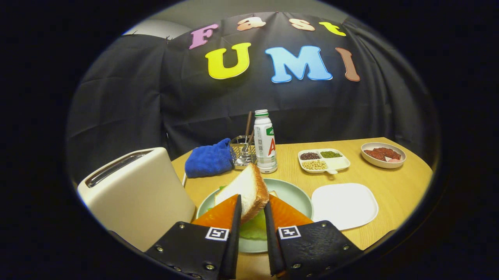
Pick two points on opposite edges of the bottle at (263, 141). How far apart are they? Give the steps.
Actual span ≈ 5.6 cm
Opposite edges: (254, 142), (274, 140)
Span in pixels = √((274 − 254)² + (142 − 140)²) = 20 px
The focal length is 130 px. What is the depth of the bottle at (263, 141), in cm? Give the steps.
Depth = focal length × actual span ÷ span in pixels = 130 × 5.6 ÷ 20 = 36.4 cm
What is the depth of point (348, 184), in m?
0.23
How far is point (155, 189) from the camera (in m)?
0.12
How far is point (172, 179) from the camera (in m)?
0.17
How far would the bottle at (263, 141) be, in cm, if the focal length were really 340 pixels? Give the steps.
Depth = focal length × actual span ÷ span in pixels = 340 × 5.6 ÷ 20 = 95.2 cm
